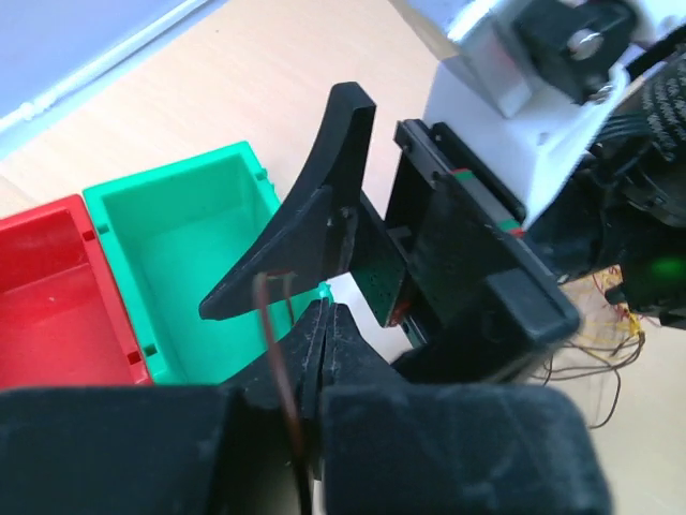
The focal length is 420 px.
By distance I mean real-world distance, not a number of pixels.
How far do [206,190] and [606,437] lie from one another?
0.395 meters

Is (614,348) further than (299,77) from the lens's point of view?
No

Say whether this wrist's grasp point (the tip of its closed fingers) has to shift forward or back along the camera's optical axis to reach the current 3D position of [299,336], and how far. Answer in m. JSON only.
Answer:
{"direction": "back", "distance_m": 0.042}

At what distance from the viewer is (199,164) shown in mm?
305

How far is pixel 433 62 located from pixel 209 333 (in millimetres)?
405

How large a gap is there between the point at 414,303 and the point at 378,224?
3.8 cm

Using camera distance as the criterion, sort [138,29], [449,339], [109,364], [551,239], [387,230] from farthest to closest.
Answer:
[138,29], [109,364], [387,230], [551,239], [449,339]

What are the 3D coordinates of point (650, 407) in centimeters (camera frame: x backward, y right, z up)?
(-37.5, 27.5, -13.0)

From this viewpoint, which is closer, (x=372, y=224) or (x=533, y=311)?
(x=533, y=311)

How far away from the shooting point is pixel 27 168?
365 millimetres

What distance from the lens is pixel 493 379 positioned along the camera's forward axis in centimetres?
10.8

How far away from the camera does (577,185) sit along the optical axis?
0.543 ft

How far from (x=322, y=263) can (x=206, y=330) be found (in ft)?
0.594

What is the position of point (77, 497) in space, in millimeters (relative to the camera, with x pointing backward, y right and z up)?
(-29, -19, -17)

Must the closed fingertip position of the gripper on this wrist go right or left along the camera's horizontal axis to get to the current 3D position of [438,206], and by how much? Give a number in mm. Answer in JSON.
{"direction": "right", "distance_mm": 36}

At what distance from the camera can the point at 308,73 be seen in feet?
1.522

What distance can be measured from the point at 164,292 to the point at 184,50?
0.275 m

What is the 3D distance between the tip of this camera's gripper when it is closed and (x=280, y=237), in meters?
0.039

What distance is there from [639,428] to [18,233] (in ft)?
1.674

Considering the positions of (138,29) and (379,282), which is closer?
(379,282)

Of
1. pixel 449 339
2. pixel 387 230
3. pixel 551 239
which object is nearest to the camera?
pixel 449 339

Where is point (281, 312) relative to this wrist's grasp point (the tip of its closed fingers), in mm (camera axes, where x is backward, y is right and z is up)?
(-194, -47, -24)

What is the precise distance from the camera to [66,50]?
0.398m

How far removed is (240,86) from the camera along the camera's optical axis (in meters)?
0.441

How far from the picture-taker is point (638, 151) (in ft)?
0.460

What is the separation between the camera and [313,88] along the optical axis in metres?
0.457

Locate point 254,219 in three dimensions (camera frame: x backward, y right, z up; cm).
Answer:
(-36.1, -7.9, 3.8)
